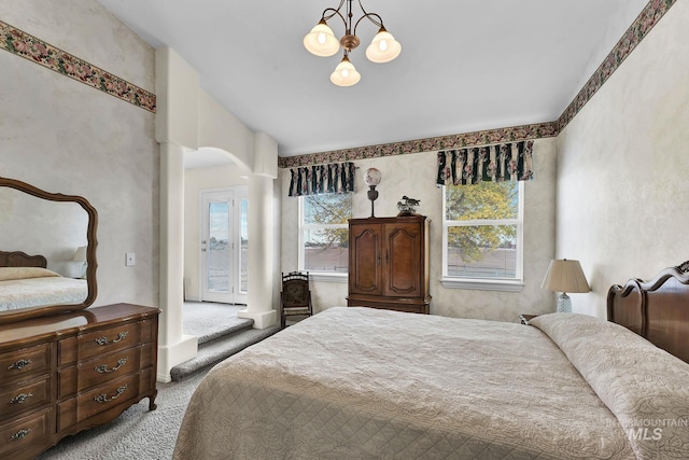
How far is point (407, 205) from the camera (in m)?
3.540
